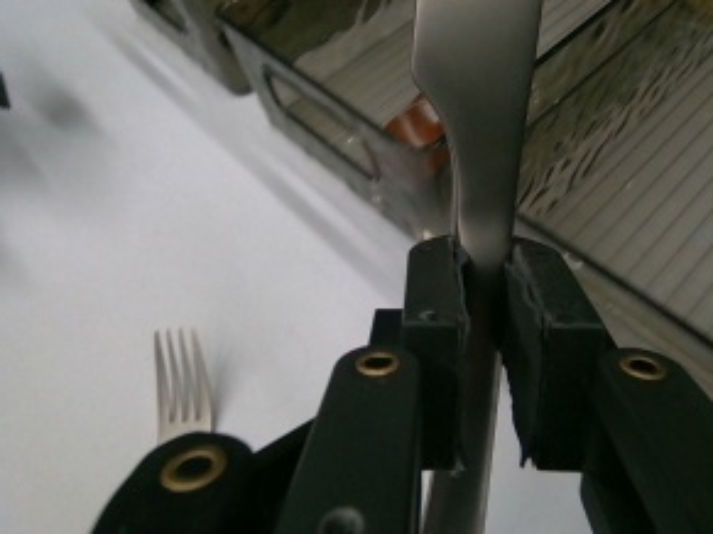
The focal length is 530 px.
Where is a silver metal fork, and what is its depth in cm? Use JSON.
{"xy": [182, 380], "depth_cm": 24.0}
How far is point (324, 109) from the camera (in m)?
0.234
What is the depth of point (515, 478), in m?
0.202
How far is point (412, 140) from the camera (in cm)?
28.1
